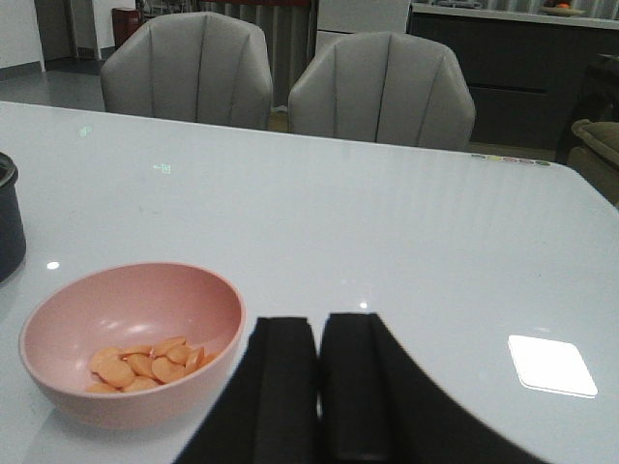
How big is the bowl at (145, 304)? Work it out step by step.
True span ≈ 13.1 cm
Opposite edges: (37, 385), (240, 299)
Apparent span = √((240 - 37)² + (385 - 299)²) = 220 px
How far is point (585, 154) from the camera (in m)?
1.42
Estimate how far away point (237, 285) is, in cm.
45.0
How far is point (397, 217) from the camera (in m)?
0.61
